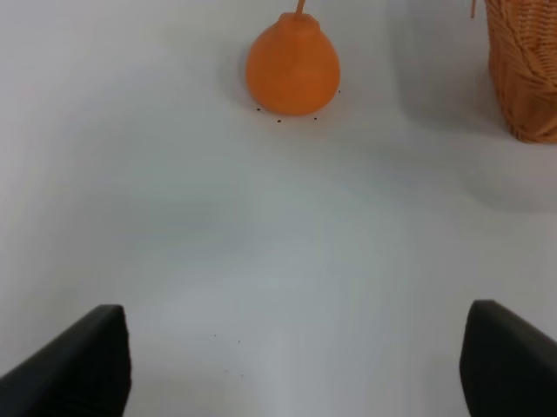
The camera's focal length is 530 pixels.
The approach-axis offset between the TCP and the bright round orange fruit is 13.6 inches.
For the arm to point straight at the bright round orange fruit, its up/down shift in the gripper's own frame is 0.6 inches up.
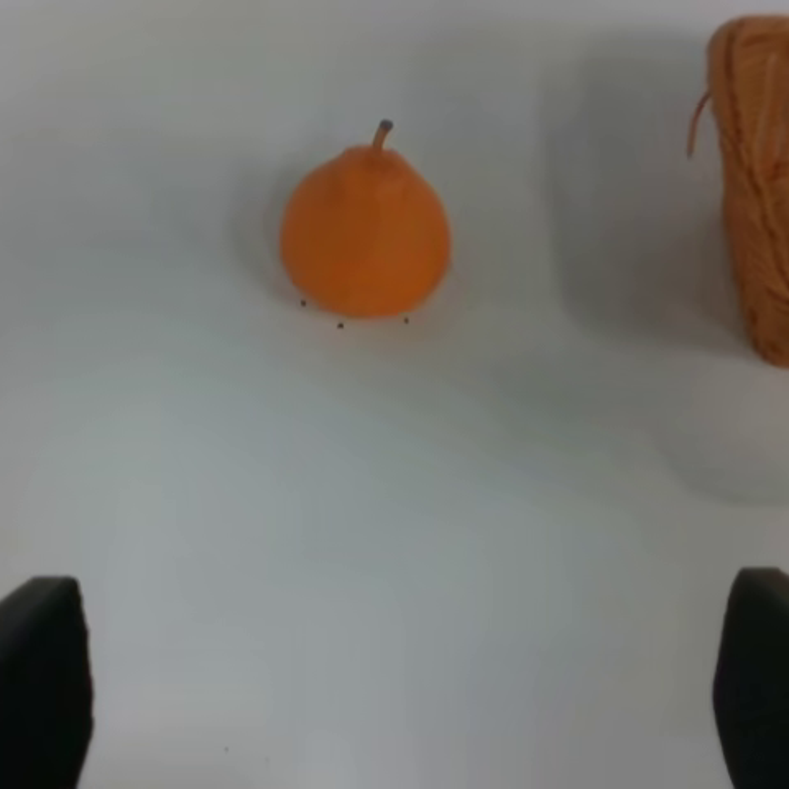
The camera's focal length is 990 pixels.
The approach-axis offset between the TCP and the orange is 13.4 inches.
